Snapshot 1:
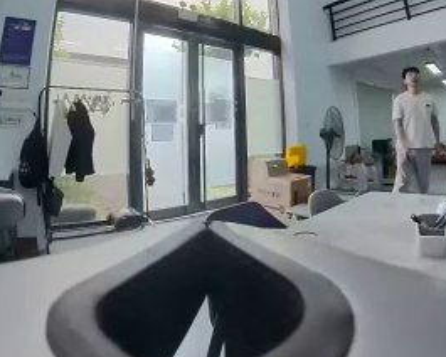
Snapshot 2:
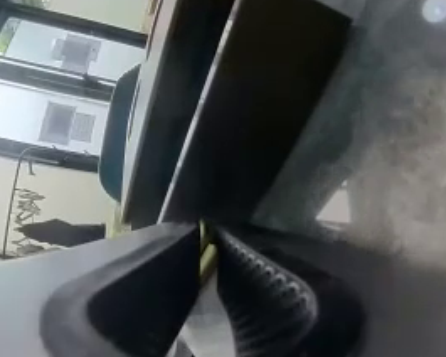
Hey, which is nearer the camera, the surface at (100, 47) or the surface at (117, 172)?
surface at (117, 172)

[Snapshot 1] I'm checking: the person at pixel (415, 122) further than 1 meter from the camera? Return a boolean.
true

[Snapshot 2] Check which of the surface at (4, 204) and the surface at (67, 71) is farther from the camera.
surface at (67, 71)

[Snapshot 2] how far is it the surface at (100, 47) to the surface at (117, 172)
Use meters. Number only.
2.68

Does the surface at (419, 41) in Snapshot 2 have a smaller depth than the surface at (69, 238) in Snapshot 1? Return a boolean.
true

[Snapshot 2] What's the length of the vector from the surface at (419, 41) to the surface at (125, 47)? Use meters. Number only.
3.12

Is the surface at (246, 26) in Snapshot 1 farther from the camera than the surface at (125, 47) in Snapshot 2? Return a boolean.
true

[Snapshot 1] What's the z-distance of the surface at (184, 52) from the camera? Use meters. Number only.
2.94

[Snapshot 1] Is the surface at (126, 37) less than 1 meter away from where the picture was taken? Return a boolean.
false

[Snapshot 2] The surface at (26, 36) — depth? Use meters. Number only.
2.02

